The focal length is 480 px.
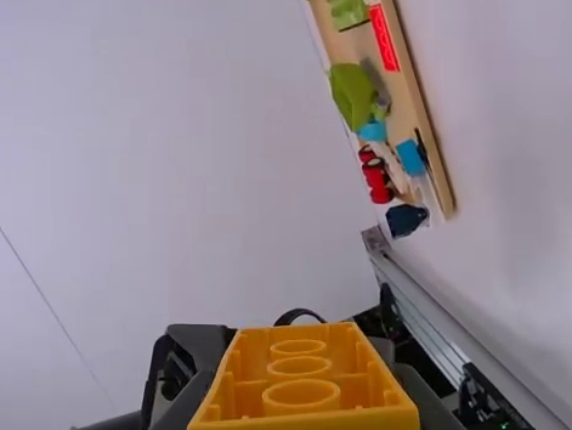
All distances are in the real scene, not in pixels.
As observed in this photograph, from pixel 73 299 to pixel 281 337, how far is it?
808 millimetres

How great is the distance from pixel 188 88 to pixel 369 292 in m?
0.49

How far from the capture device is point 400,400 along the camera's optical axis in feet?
0.26

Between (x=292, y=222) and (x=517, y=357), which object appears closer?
(x=517, y=357)

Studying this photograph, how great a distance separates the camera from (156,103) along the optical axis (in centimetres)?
77.4

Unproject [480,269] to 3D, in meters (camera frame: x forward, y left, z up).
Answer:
(0.514, -0.214, -0.059)

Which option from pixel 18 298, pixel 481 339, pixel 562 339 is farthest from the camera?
pixel 18 298

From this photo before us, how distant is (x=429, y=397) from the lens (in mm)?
87

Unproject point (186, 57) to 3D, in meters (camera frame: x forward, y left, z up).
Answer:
(0.765, 0.158, 0.250)

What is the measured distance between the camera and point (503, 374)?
20.07 inches

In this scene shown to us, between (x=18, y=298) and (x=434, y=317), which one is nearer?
(x=434, y=317)

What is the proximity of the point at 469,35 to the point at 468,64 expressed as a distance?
0.03 meters

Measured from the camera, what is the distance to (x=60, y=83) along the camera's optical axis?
2.449 feet

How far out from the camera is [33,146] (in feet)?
2.50

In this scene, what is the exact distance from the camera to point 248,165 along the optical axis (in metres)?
0.82

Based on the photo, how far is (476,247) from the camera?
49.7cm

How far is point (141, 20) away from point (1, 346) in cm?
60.0

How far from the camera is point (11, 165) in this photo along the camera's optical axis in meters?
0.77

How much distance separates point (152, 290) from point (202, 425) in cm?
81.6

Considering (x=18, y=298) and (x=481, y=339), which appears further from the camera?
(x=18, y=298)

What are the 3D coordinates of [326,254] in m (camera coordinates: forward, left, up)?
(0.879, -0.074, -0.073)

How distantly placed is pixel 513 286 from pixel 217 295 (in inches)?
21.59

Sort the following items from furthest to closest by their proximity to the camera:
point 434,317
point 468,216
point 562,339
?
point 434,317 → point 468,216 → point 562,339
